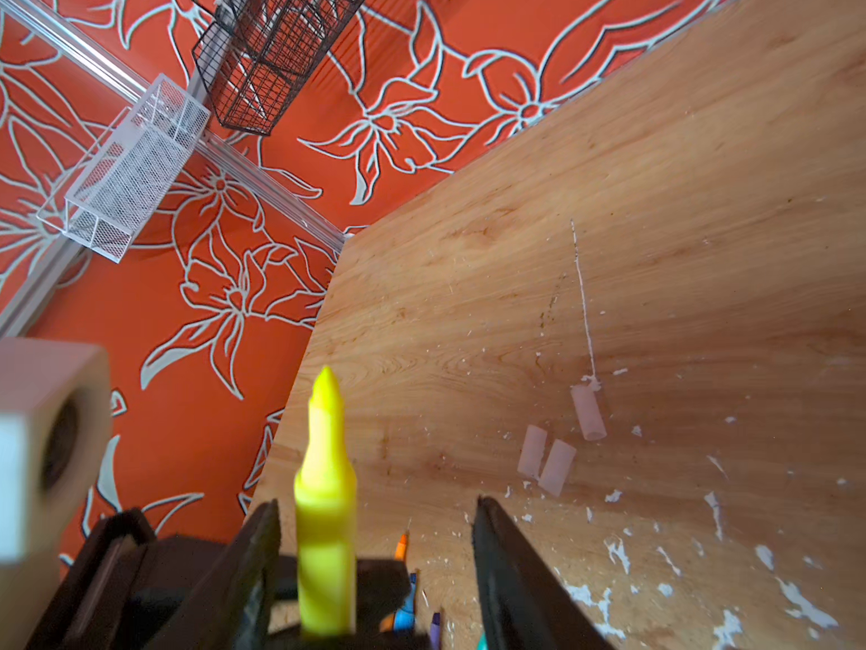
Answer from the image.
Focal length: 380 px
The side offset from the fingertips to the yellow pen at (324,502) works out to 1 cm left.
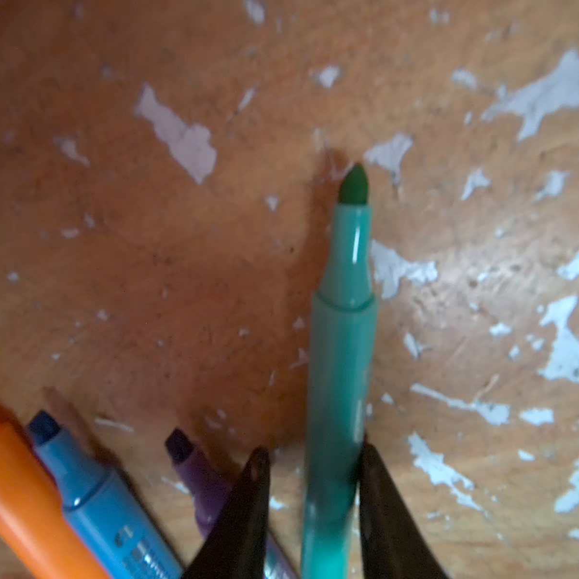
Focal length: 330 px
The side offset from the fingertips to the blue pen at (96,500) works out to 6 cm left.
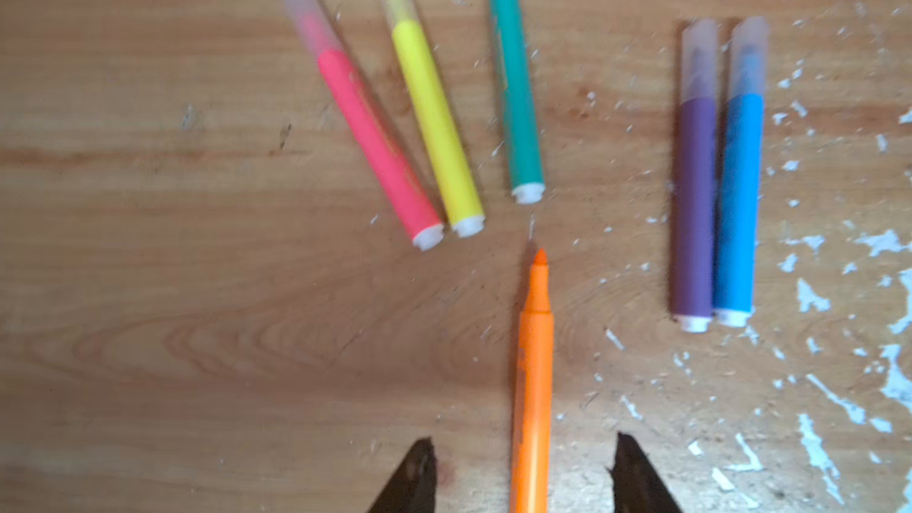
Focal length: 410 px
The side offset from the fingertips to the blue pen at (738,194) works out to 10 cm right.
